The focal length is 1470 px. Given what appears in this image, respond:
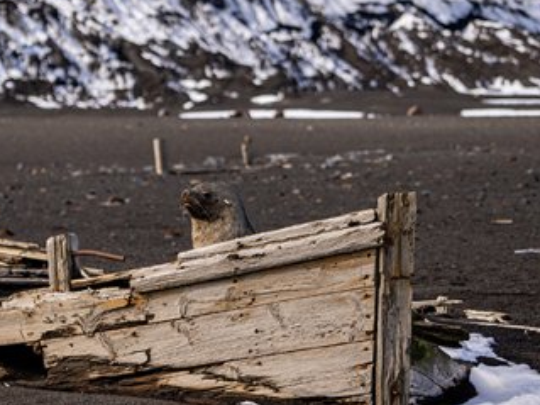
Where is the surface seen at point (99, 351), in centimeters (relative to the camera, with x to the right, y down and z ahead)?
(-94, 82, 814)

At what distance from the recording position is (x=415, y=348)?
26.1 feet

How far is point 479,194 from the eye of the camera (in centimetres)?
2225

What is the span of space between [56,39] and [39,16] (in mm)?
1986

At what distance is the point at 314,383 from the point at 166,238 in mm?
9957

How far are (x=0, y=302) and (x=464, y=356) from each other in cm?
271

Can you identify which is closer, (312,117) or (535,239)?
(535,239)

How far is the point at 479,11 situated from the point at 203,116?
2748 centimetres

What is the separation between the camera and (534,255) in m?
15.5

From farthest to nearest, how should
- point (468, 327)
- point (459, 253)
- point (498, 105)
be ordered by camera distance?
point (498, 105)
point (459, 253)
point (468, 327)

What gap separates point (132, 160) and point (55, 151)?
2736 millimetres

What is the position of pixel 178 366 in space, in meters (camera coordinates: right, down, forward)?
(-0.49, 0.88, 7.95)

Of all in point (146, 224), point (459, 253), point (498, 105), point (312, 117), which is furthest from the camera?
point (498, 105)

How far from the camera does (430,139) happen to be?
35563 millimetres

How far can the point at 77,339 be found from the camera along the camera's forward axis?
821cm

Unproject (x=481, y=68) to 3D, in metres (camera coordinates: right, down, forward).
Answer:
(9.36, -5.93, 65.53)

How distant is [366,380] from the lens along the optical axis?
755cm

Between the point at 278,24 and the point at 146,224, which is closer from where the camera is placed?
the point at 146,224

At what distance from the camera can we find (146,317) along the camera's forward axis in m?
7.98

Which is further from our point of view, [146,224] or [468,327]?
[146,224]

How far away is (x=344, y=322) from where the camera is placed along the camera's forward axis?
24.9 feet

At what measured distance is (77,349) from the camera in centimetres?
821

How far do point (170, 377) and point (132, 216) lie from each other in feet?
39.7
